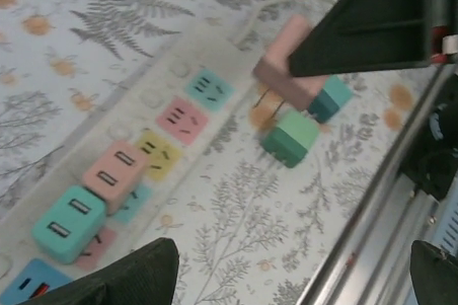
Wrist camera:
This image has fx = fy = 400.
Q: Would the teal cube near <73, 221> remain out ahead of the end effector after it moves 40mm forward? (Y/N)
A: Y
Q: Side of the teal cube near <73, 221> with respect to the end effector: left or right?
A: I'd say left.
